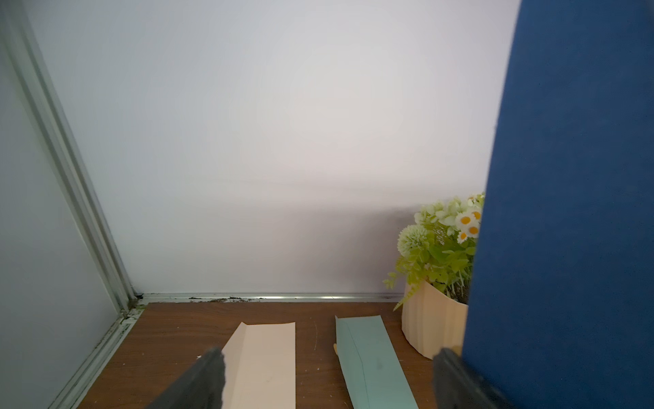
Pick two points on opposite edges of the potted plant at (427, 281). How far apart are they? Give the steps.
True size ≈ 30.4 cm
Endpoints: (417, 350), (440, 201)
Size in pixels = √((440 − 417)² + (350 − 201)²) = 151 px
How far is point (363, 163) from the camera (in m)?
0.474
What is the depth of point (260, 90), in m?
0.397
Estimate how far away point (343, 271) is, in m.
0.595
